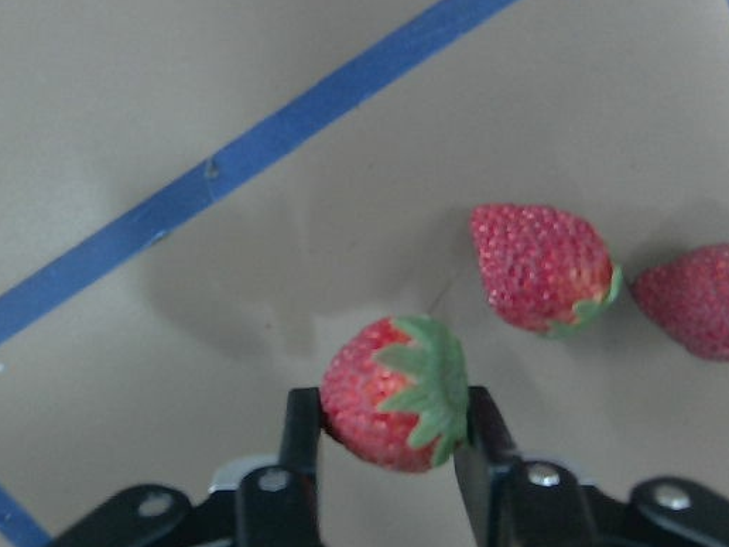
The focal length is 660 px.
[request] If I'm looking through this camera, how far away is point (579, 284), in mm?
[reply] Depth: 155 mm.
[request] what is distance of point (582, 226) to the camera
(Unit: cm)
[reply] About 15.9 cm from the camera.
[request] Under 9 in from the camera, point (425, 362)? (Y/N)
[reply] Y
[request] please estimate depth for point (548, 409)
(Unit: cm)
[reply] Depth: 19.9 cm.
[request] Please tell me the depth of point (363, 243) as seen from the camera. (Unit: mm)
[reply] About 172 mm from the camera.
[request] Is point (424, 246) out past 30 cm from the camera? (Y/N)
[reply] N
